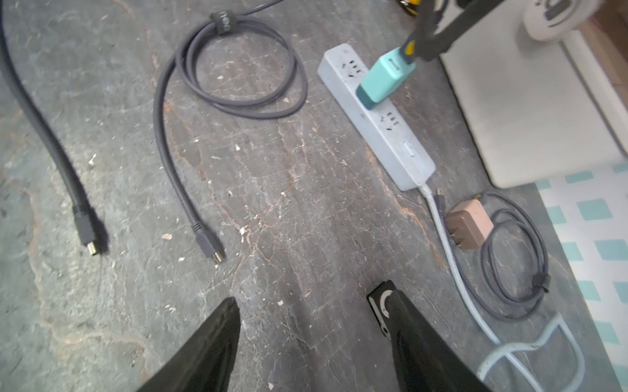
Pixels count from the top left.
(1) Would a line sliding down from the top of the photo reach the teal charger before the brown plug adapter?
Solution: Yes.
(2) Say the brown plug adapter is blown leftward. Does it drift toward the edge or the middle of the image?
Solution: The middle.
